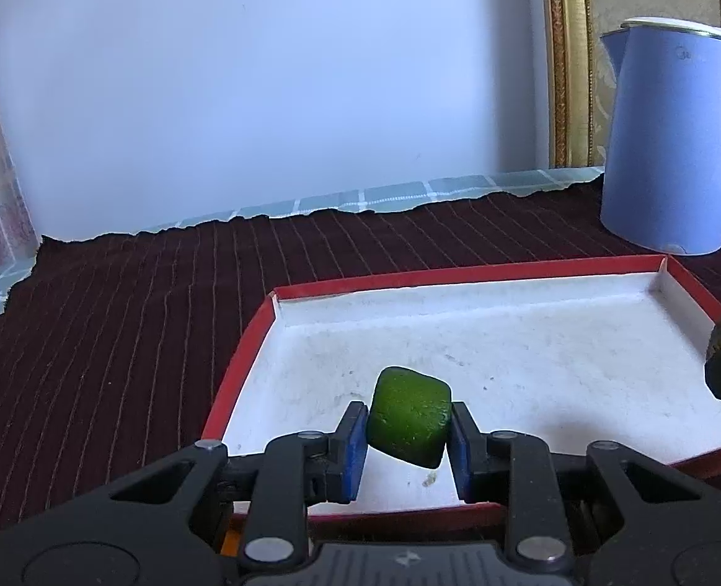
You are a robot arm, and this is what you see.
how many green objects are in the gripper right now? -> Just one
How far away does the spot at (144, 490) sit from the point where this was shot? Measure in centimeters. No need to be exact. -> 8 cm
Work out how far the spot at (410, 424) is from the camera's viewpoint. Measure in centimeters. No need to be exact. -> 14 cm
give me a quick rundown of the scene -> A dark gripper is holding up an item in front of a shallow white tray with a red rim. The tray sits on a dark striped cloth, with a lighter checked cloth showing behind it. There's a plain pale wall at the back and part of a gold frame toward the right.
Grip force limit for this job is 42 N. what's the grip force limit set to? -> The grip force limit is 42 N.
Could you estimate how far the spot at (224, 258) is from the camera? Measure in centimeters. No need to be exact. -> 50 cm
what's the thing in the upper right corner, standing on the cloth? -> It's a blue jug or kettle with a white lid.
